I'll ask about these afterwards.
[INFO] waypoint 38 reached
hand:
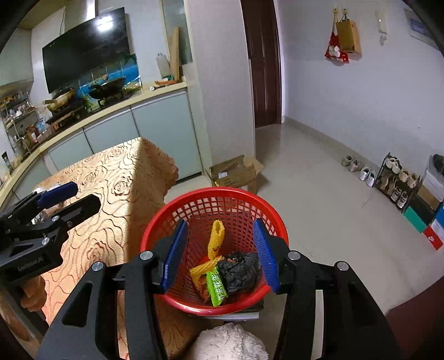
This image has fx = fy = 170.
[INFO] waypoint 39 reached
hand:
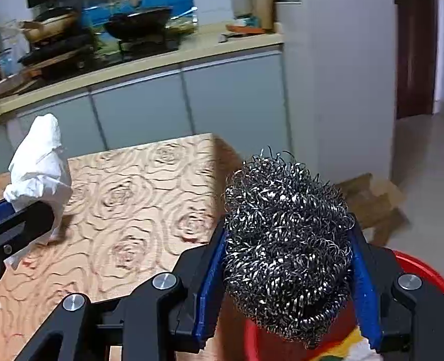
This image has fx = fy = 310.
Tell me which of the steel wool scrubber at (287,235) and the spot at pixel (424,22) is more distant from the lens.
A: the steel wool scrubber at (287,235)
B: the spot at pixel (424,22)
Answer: B: the spot at pixel (424,22)
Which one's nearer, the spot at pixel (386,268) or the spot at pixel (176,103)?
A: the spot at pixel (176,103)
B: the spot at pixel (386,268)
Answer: B: the spot at pixel (386,268)
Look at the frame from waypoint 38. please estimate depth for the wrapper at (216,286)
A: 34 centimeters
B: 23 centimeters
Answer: B: 23 centimeters
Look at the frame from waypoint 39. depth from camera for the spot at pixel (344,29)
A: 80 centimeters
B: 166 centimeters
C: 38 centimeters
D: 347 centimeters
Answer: A: 80 centimeters
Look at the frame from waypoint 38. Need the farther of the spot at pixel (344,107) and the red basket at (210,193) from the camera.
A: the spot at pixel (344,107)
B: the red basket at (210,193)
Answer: A: the spot at pixel (344,107)
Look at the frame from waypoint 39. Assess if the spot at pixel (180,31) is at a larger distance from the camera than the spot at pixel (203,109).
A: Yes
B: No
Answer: A: Yes
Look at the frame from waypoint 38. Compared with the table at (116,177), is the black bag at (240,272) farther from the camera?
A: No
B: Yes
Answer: A: No
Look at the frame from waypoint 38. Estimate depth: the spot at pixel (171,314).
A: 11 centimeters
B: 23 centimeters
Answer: B: 23 centimeters
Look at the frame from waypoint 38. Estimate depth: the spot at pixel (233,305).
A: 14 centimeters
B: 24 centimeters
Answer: A: 14 centimeters
